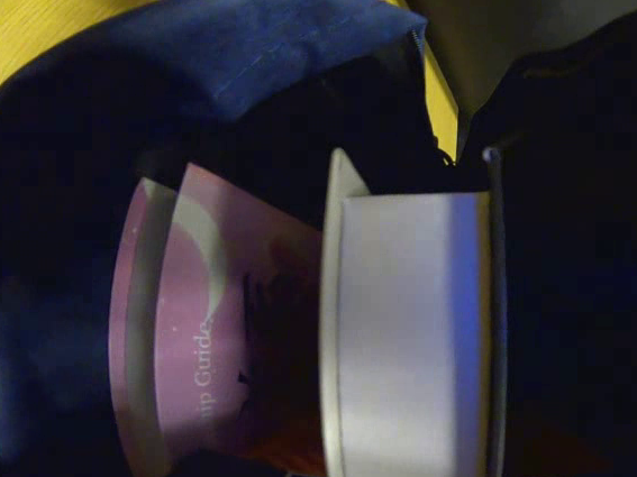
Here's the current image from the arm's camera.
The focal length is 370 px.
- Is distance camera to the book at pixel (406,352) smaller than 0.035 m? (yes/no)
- no
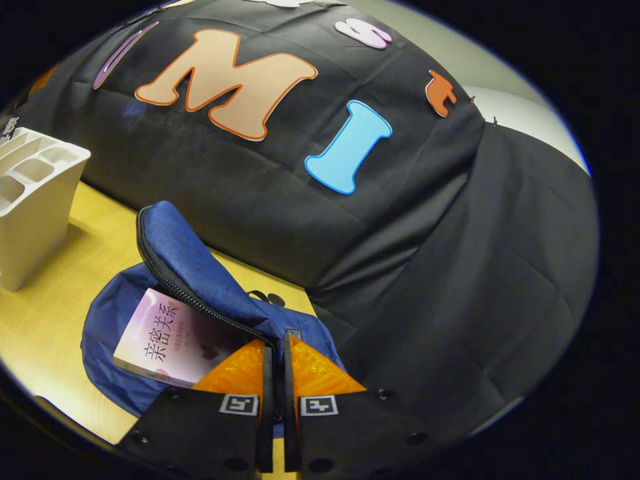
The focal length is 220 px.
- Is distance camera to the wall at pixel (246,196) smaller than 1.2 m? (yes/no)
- yes
